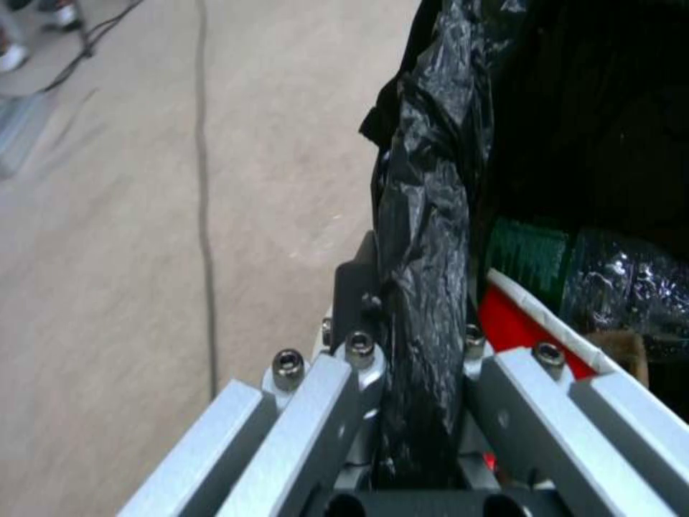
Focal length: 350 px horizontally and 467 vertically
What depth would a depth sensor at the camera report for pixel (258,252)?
Around 635 mm.

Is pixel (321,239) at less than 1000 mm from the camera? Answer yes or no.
Yes.

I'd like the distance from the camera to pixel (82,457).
Around 507 mm.

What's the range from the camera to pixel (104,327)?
Around 609 mm.

